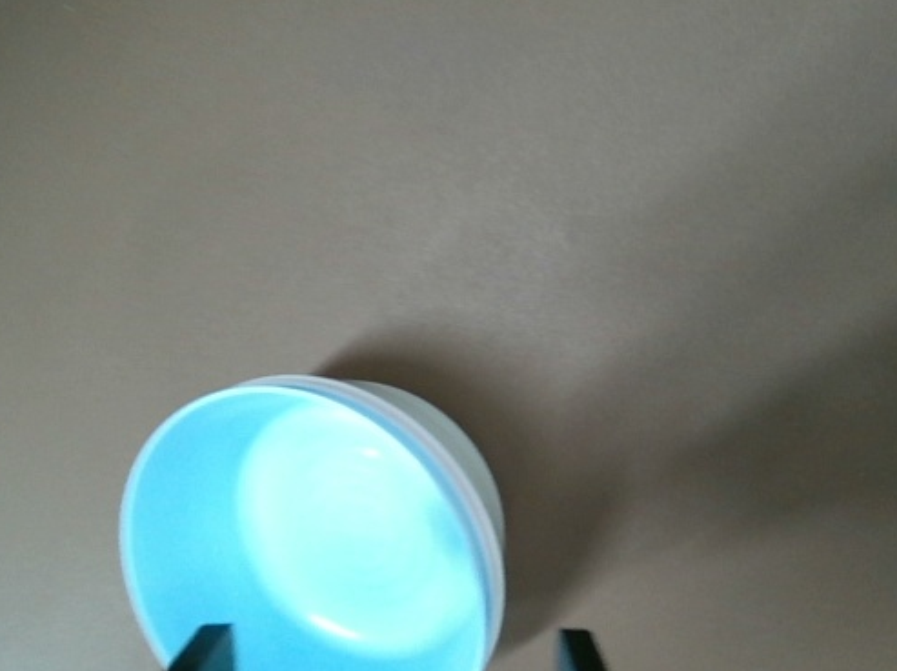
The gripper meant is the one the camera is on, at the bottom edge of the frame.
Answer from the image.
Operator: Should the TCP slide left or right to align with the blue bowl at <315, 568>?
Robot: Left
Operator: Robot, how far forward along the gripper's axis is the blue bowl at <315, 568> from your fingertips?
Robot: Roughly 8.5 cm
